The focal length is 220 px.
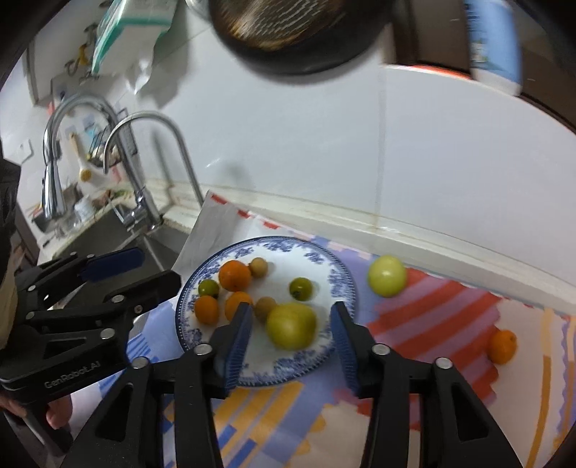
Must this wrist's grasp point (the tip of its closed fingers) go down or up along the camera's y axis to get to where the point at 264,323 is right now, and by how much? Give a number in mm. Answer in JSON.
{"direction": "down", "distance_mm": 46}

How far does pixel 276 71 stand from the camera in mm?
194

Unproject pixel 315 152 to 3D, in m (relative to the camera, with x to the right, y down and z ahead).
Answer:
(0.031, -0.118, 0.257)

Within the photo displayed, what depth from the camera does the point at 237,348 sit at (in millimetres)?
84

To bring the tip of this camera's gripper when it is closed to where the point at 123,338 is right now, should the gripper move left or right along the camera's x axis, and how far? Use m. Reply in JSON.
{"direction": "left", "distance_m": 0.075}

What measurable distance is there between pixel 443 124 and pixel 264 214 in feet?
0.942

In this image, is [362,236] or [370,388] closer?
[370,388]

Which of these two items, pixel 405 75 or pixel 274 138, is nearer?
pixel 405 75

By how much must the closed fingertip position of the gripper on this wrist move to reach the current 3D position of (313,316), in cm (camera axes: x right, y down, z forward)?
(2.0, 2.7, 6.8)

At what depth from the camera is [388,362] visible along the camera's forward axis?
0.218 feet

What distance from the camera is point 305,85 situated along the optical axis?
20.3 centimetres

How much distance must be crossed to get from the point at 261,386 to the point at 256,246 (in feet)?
0.664

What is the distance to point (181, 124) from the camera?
0.343m

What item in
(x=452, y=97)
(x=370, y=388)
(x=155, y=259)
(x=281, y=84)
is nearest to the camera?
(x=370, y=388)

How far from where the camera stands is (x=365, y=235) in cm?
27.8

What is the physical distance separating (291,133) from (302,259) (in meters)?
0.167

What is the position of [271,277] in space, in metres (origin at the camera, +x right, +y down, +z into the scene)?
(-0.025, 0.039, 0.287)

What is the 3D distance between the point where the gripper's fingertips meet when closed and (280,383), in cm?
9.6

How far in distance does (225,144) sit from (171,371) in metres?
0.343

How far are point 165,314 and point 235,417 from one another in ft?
0.604

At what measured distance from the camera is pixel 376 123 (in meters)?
0.194

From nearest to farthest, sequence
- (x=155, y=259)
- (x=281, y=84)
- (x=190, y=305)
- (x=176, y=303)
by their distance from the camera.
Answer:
1. (x=281, y=84)
2. (x=190, y=305)
3. (x=176, y=303)
4. (x=155, y=259)

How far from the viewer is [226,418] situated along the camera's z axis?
0.511ft

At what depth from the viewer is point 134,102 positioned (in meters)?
0.373

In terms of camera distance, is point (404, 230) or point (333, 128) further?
point (404, 230)

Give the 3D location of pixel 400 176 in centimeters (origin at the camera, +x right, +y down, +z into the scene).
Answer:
(12.1, -8.0, 21.7)

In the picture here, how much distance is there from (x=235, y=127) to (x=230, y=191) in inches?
4.92
